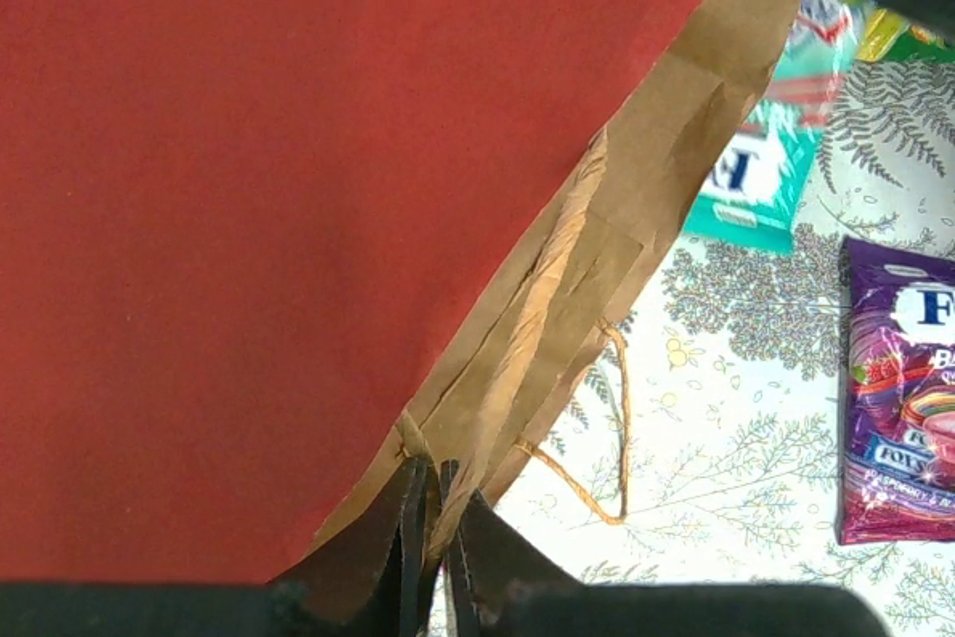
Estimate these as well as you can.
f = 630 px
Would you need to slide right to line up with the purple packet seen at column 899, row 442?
yes
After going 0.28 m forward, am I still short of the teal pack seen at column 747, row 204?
no
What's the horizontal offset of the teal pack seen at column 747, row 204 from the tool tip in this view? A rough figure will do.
My estimate is 16 cm right.
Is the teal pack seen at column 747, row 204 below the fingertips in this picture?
No.
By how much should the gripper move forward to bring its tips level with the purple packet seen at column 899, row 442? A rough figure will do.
The purple packet seen at column 899, row 442: 12 cm.
